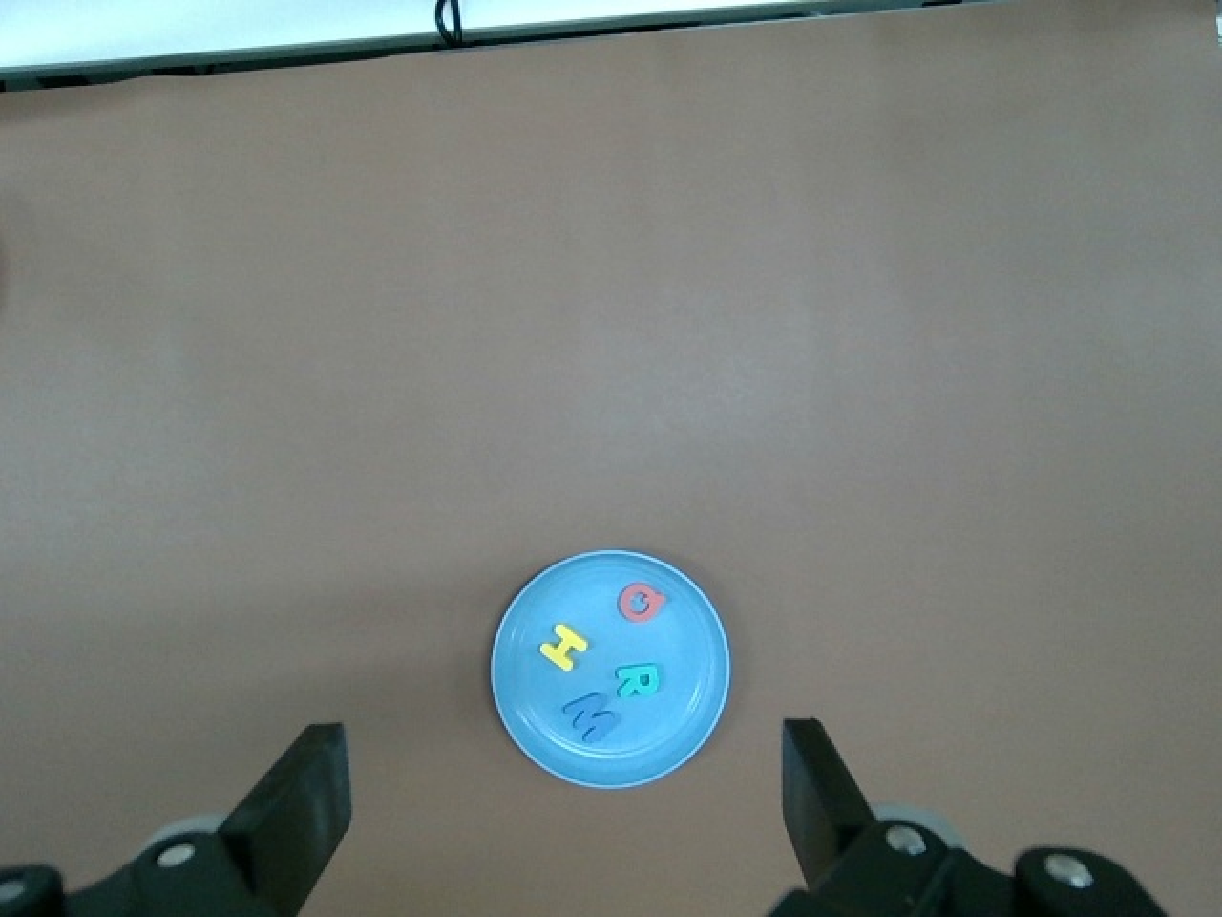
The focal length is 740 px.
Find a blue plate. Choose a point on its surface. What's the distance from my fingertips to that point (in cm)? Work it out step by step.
Where the fingertips would meet: pixel (566, 730), depth ≈ 16.4 cm
Blue plate: pixel (608, 650), depth ≈ 62.9 cm
Ahead = object depth - fingertip depth = 62.9 - 16.4 = 46.5 cm
Right of the fingertips ≈ 0.5 cm
Down from the fingertips ≈ 10.1 cm
Distance = √(ahead² + right² + down²) = √(46.5² + 0.5² + 10.1²) = 47.6 cm
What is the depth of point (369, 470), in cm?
62.8
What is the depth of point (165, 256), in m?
0.624
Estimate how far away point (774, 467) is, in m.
0.638
